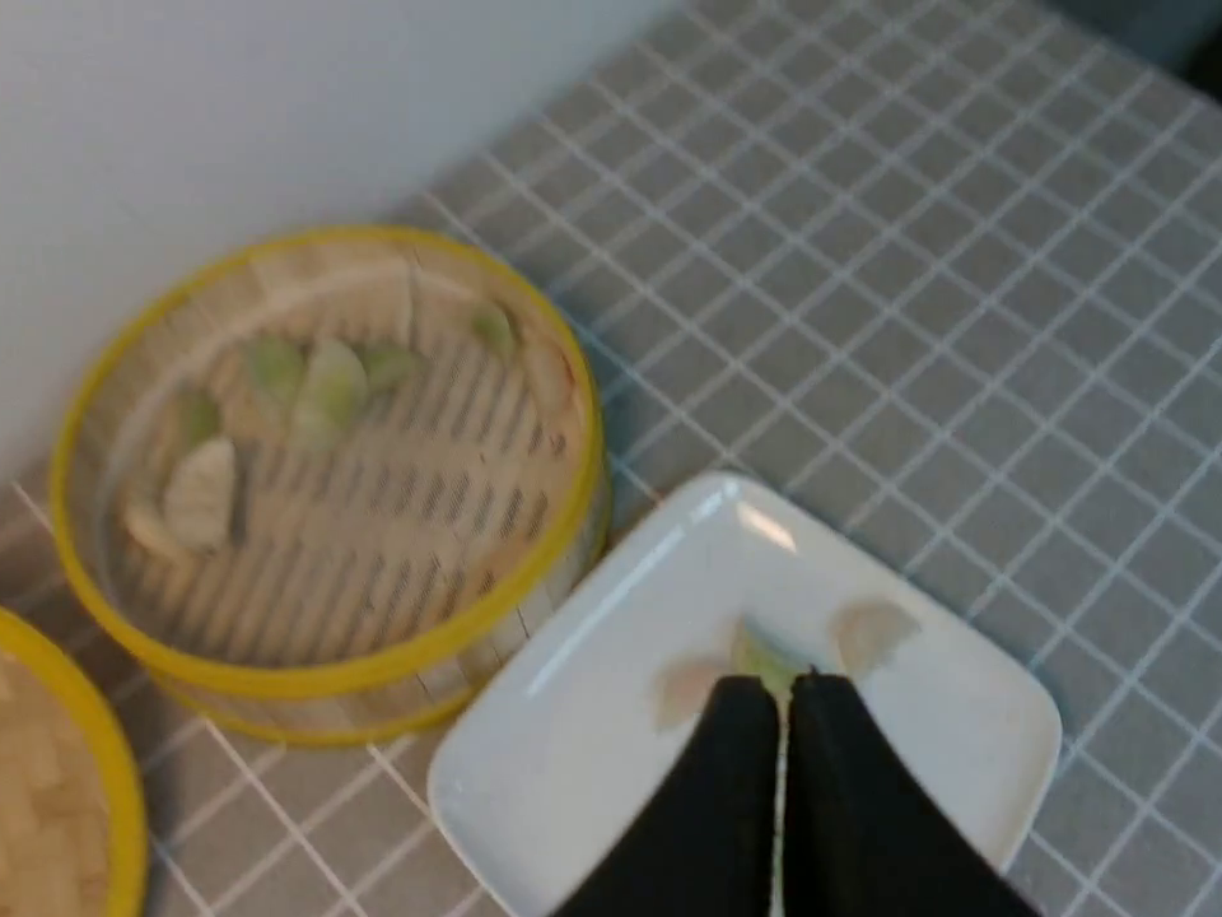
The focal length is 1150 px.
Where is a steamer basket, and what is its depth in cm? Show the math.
Pixel: (322, 661)
Edges: (153, 674), (516, 273)
Apparent span = sqrt((516 - 153)^2 + (674 - 273)^2) = 541 px
Actual span: about 26.5 cm
Depth = focal length * actual span / apparent span = 1150 * 26.5 / 541 = 56.3 cm
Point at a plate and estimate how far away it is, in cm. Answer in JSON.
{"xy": [551, 766], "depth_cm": 54.6}
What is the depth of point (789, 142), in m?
0.78
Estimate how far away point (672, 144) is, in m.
0.77
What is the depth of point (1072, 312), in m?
0.71
